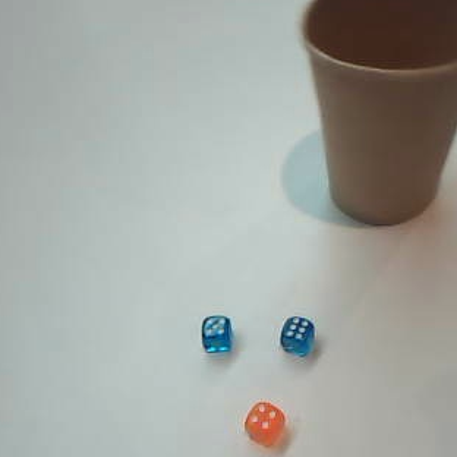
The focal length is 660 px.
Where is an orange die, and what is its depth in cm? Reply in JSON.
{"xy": [267, 425], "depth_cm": 24.7}
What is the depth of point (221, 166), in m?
0.351
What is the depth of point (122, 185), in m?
0.347
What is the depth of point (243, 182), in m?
0.343
